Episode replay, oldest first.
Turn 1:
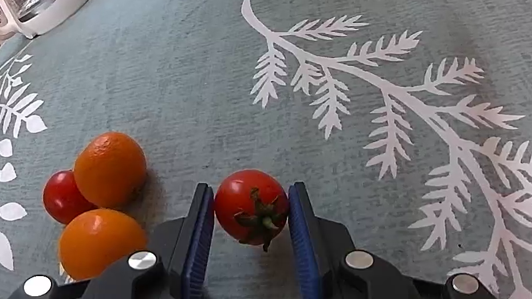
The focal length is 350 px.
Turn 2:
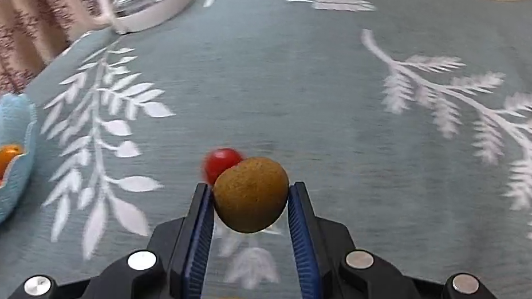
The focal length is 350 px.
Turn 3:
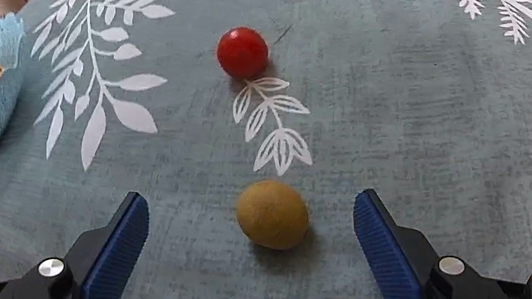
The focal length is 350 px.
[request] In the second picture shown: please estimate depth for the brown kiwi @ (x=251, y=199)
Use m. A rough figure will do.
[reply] Estimated at 0.11 meters.
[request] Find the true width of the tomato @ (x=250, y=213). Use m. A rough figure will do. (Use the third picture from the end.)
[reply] I'd put it at 0.03 meters.
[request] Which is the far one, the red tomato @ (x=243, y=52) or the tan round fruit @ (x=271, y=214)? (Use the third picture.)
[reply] The more distant is the red tomato.
